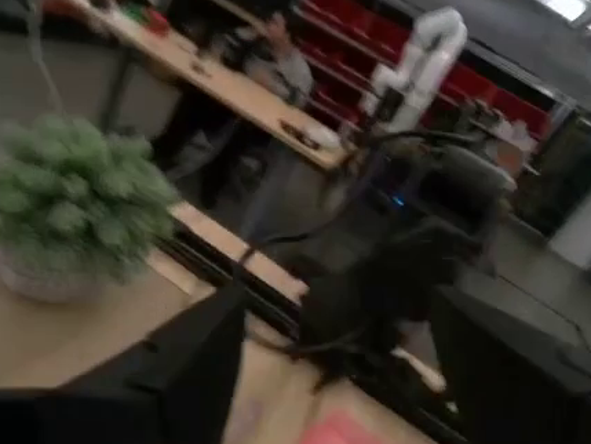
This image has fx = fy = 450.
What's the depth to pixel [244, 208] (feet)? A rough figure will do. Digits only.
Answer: 10
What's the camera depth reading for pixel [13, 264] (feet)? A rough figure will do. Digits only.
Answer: 1
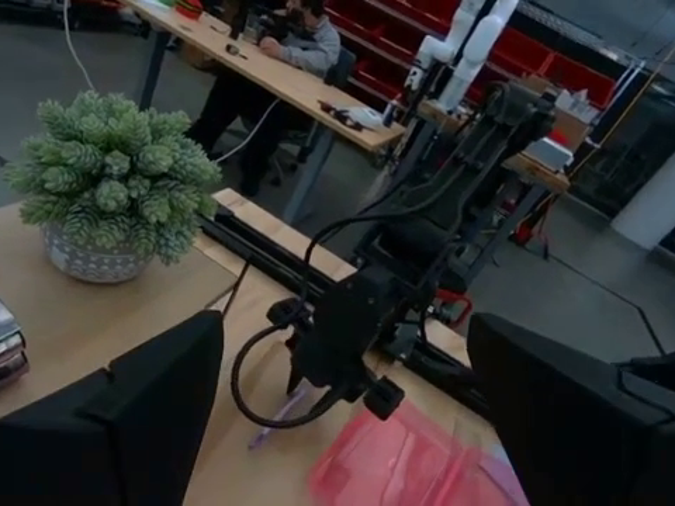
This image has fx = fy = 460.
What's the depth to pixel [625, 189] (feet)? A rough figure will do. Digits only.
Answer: 17
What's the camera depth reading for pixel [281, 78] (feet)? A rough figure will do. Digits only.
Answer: 7
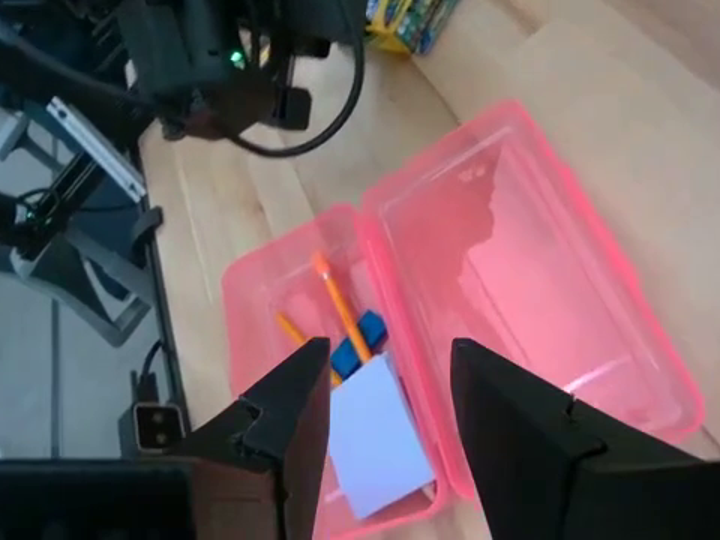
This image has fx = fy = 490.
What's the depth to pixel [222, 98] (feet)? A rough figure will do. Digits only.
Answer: 1
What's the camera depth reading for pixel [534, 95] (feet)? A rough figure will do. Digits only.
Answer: 1
